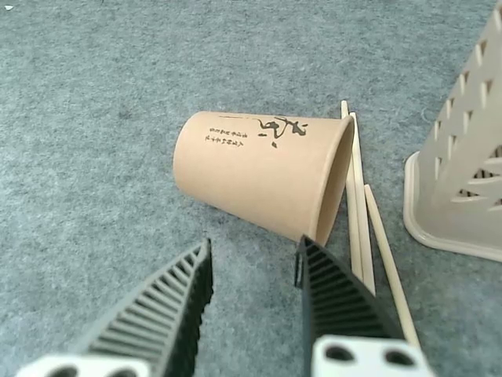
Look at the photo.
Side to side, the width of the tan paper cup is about 2.1 inches.
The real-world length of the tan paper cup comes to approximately 3.7 inches.
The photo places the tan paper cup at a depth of 6.1 inches.
